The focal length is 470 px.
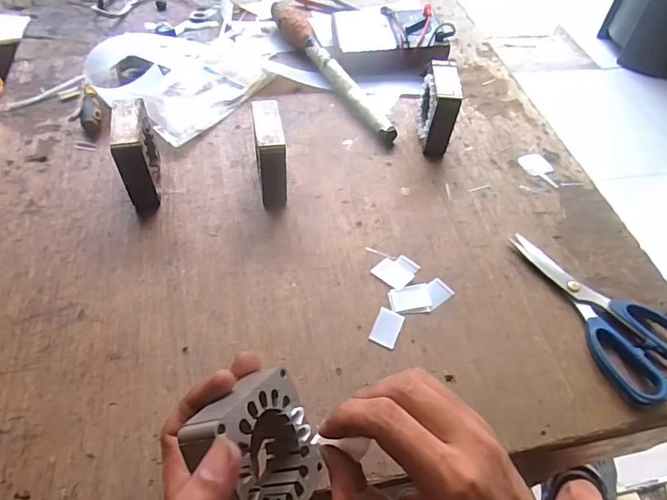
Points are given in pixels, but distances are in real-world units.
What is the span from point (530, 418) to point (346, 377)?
0.143 meters

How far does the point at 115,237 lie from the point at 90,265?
36 mm

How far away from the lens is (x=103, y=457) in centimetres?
32.2

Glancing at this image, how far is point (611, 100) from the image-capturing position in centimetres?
167.8

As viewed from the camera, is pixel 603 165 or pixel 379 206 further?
pixel 603 165

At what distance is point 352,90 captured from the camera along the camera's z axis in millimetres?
559

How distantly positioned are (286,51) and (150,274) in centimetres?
38.9

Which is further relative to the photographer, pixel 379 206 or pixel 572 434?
pixel 379 206

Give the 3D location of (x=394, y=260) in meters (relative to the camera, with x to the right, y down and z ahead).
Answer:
(0.057, 0.010, 0.434)

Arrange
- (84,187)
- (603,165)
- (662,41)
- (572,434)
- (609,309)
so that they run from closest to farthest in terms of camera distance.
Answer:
(572,434) < (609,309) < (84,187) < (603,165) < (662,41)

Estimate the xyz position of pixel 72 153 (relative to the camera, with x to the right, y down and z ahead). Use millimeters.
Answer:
(-277, -103, 500)

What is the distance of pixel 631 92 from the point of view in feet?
5.662

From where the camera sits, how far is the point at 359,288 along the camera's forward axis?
0.416m

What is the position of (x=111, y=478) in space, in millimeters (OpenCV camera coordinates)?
(-149, 153, 313)

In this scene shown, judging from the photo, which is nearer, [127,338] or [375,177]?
[127,338]

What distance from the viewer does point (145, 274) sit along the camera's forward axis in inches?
16.22

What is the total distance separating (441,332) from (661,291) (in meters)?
0.215

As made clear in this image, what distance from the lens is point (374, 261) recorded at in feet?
1.424

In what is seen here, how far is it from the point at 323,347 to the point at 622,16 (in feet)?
7.698

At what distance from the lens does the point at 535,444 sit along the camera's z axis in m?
0.341

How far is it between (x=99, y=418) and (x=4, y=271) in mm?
170

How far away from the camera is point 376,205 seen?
0.479 meters

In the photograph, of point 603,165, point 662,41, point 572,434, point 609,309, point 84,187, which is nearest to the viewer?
point 572,434
